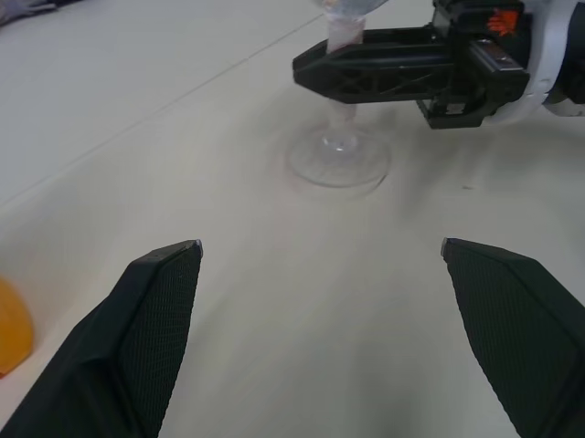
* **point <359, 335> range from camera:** 16.1cm
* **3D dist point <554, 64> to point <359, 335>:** 14.5cm
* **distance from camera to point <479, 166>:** 22.7cm
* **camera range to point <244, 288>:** 17.7cm
